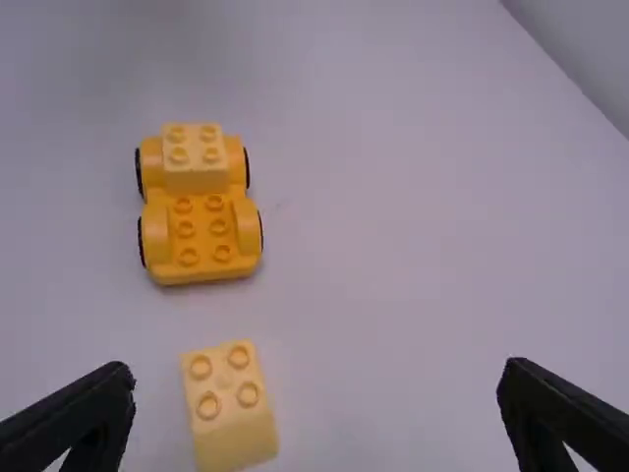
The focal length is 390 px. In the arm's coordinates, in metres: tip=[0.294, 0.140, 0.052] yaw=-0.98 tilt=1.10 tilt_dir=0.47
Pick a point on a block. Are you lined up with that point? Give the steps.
Block: pixel (232, 422)
Going straight down, the gripper lands at: (274, 438)
Error right in the picture ≈ -0.018 m
Error up in the picture ≈ 0.004 m
Picture right, in the arm's axes = (cos(yaw), sin(yaw)) = (cos(-0.98), sin(-0.98)) = (0.557, -0.830)
Picture up, in the arm's axes = (-sin(yaw), cos(yaw)) = (0.830, 0.557)
Move = error right * picture right + error up * picture up = -0.018 * (0.557, -0.830) + 0.004 * (0.830, 0.557) = (-0.007, 0.017) m
Goal = tip + move = (0.294, 0.140) + (-0.007, 0.017) = (0.287, 0.157) m
Length of the move = sqrt((-0.007)^2 + 0.017^2) = 0.018 m
Lined up (within 0.02 m)? 0.018 < 0.02, so yes
